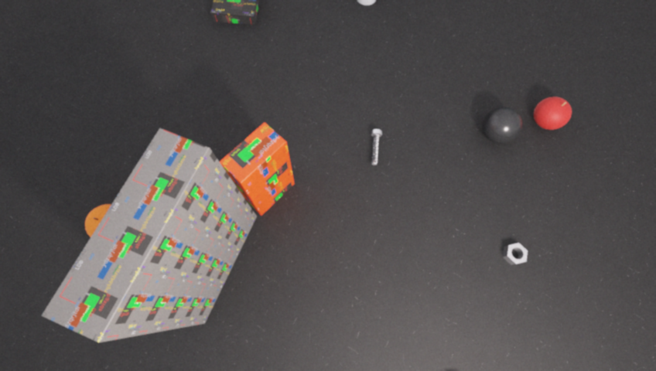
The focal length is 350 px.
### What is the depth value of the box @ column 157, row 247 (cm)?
32.4 centimeters

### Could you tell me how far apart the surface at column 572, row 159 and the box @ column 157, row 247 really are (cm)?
72.4 centimeters

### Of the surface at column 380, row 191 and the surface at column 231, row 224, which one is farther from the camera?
The surface at column 380, row 191

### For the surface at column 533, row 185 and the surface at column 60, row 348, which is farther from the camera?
The surface at column 533, row 185

